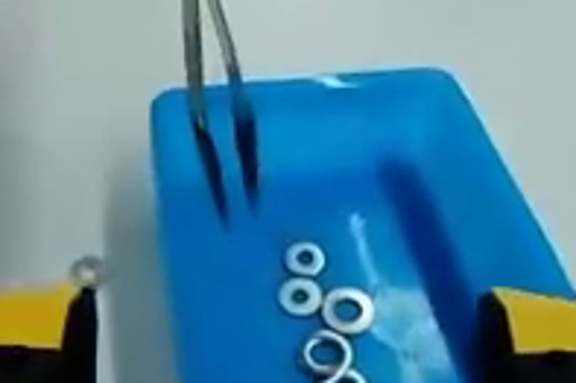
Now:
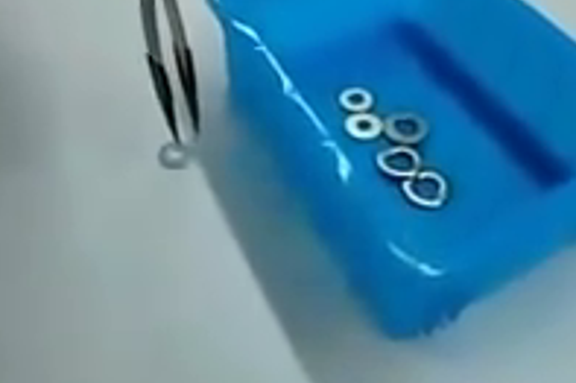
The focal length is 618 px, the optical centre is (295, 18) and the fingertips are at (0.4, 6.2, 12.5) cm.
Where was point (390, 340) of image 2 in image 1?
out of view
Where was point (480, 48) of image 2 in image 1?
[467, 222]
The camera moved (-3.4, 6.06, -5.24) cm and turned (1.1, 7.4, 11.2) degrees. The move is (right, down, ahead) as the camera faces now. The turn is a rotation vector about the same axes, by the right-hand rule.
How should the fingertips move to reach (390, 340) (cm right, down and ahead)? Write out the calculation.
Same point in image 1: out of view, so can't triangulate
Depth by eye ≈ 18.4 cm
Right of the camera ≈ 3.2 cm
Down from the camera ≈ 10.7 cm
Offset = (right, down, depth) − fingertips = (3.2, 10.7, 18.4) − (0.4, 6.2, 12.5) = (2.8, 4.5, 5.9) cm
Would the fingertips close on that exact spot? no
